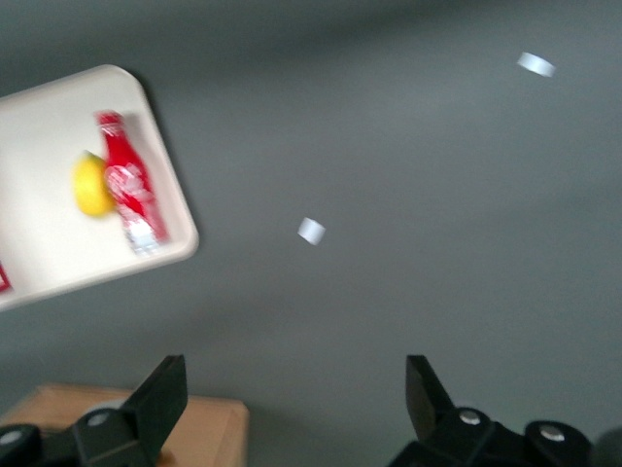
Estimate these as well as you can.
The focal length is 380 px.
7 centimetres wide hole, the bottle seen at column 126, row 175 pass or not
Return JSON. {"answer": true}
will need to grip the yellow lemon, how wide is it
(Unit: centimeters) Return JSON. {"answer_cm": 4.1}
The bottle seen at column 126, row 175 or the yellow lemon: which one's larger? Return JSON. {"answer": "bottle"}
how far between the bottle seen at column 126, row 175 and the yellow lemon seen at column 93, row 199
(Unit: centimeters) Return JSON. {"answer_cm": 5.1}
